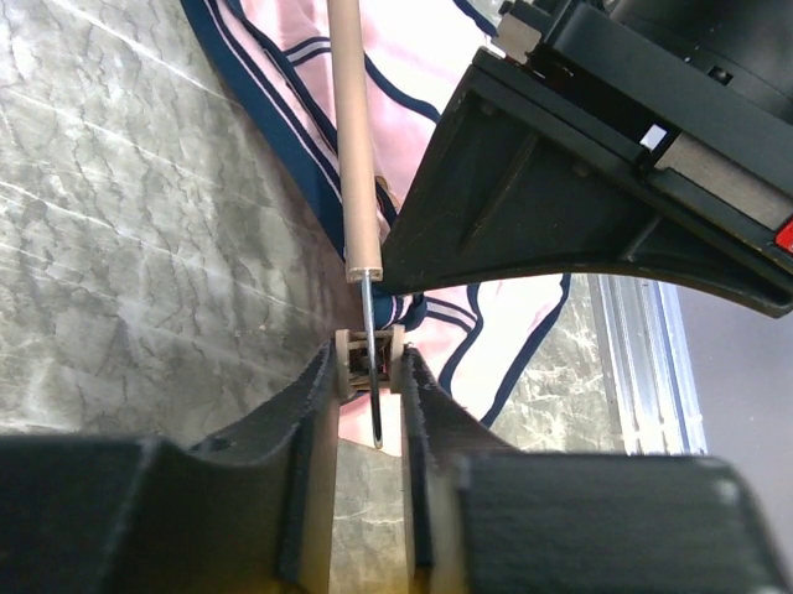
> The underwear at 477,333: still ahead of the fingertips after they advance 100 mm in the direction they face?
No
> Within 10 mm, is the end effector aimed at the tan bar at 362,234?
No
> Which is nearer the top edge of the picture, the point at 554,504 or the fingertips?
The fingertips
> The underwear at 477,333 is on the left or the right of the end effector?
right
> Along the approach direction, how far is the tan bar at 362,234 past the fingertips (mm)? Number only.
32
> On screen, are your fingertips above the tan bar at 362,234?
No
